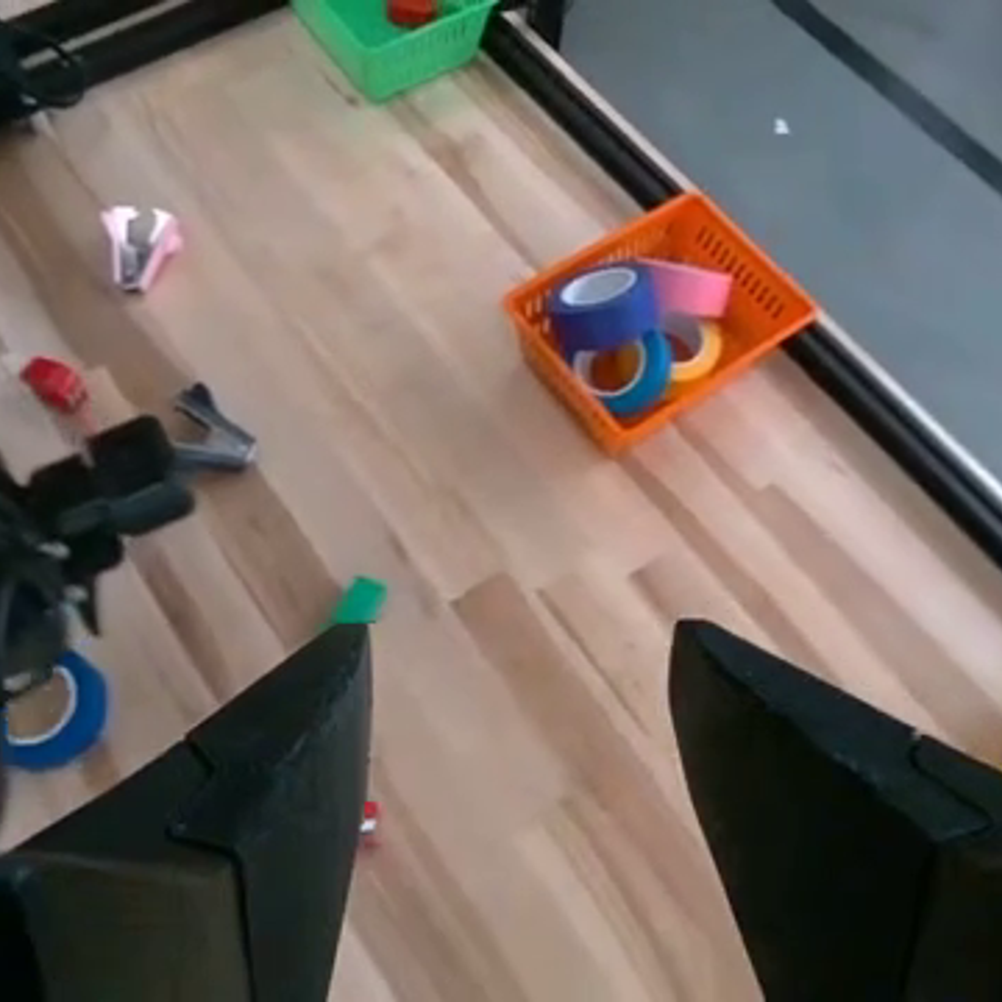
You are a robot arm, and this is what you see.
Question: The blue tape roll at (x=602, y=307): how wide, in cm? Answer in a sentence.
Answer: I'd put it at 5.7 cm.

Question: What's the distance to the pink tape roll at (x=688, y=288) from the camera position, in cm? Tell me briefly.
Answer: Looks like 53.4 cm.

